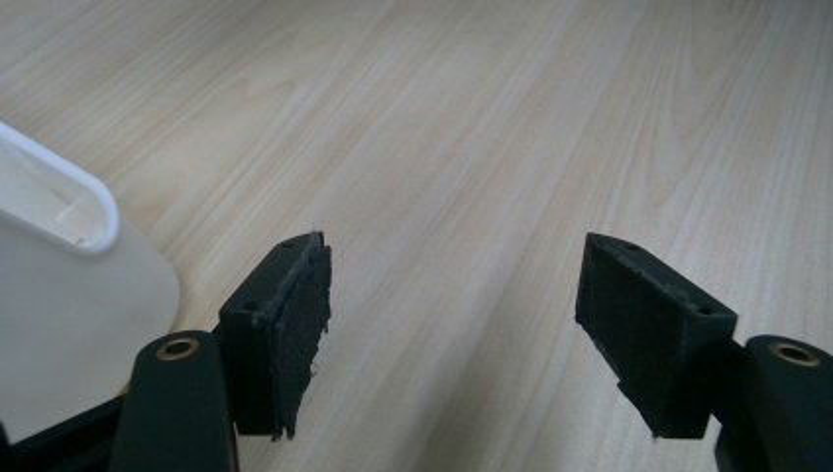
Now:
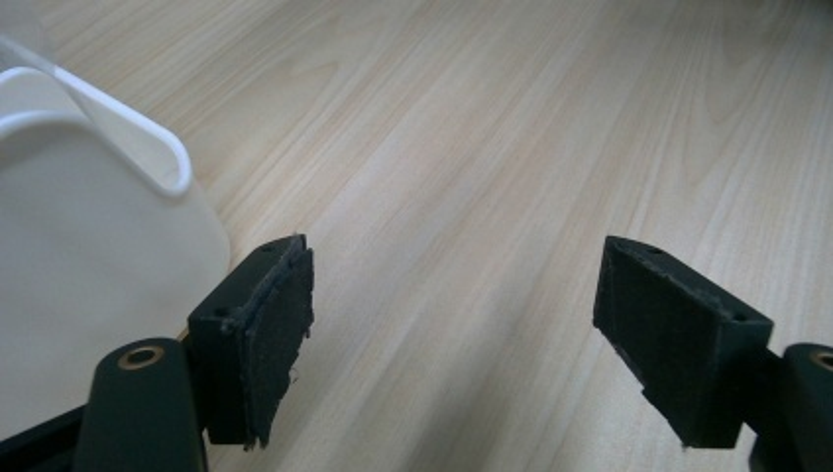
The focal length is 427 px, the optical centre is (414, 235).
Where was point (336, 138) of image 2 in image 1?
[292, 163]
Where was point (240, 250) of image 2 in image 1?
[190, 287]
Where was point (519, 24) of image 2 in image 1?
[483, 35]
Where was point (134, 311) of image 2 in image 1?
[59, 372]
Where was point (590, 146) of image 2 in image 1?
[553, 165]
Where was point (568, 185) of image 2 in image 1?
[530, 209]
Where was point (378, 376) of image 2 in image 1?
[329, 420]
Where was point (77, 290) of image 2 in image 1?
out of view
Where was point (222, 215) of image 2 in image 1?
[172, 250]
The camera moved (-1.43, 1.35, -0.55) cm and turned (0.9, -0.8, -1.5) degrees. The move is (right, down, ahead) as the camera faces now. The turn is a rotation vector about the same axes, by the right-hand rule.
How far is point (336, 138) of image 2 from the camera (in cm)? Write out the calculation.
Same point in image 1: (292, 163)
Lens distortion: small
With the camera's turn undone = (292, 163) rotated by (-0.9, 0.8, 1.5) degrees = (301, 167)
Disparity in x = 301 − 336 = -35 px
Pixels from centre = 301 − 414 = -113 px
Depth = (focal length × move right − pixels from centre × move ahead) / disparity = (427 × (-1.43) − (-113) × (-0.55)) / (-35) = (-610.61 − 62.15) / (-35) = -672.76 / (-35) = 19.2 cm
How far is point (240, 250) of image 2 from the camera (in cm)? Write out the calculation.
Same point in image 1: (190, 287)
Lens distortion: small
With the camera's turn undone = (190, 287) rotated by (-0.9, 0.8, 1.5) degrees = (196, 288)
Disparity in x = 196 − 240 = -44 px
Pixels from centre = 196 − 414 = -218 px
Depth = (focal length × move right − pixels from centre × move ahead) / disparity = (427 × (-1.43) − (-218) × (-0.55)) / (-44) = (-610.61 − 119.9) / (-44) = -730.51 / (-44) = 16.6 cm
